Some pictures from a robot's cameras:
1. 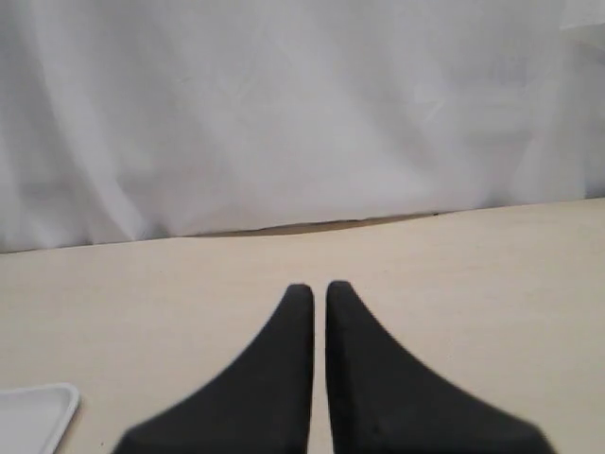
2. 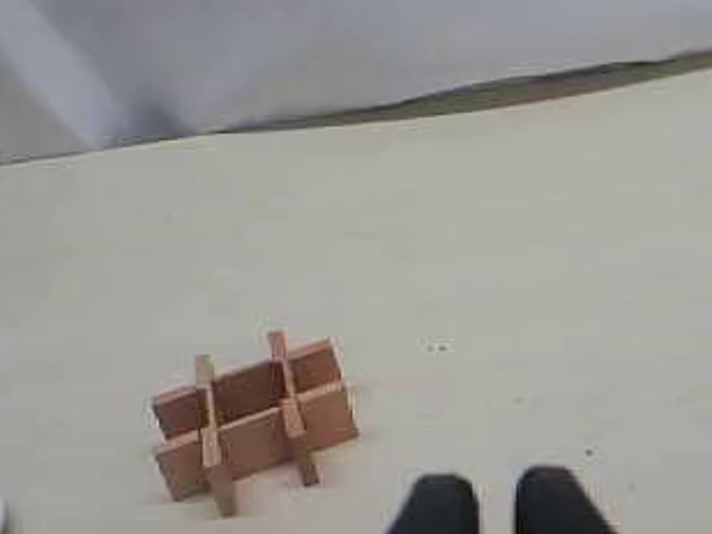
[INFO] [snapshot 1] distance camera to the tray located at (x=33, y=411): 42.3 cm
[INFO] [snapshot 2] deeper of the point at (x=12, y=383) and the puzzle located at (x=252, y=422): The point at (x=12, y=383)
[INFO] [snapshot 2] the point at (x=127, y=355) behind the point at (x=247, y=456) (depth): 9.3 cm
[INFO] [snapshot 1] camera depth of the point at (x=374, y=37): 56.9 cm
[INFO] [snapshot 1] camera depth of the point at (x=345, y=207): 66.7 cm
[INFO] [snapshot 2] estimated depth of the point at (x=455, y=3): 62.6 cm
